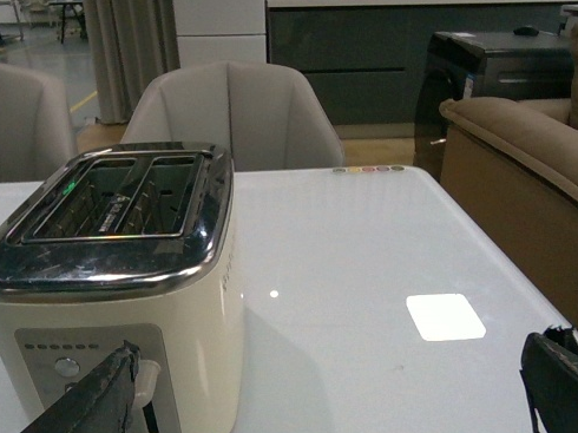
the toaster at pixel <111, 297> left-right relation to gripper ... Left.
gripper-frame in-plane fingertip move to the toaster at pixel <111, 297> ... 94 millimeters left / 81 millimeters down.
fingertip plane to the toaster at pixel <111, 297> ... 126 millimeters.
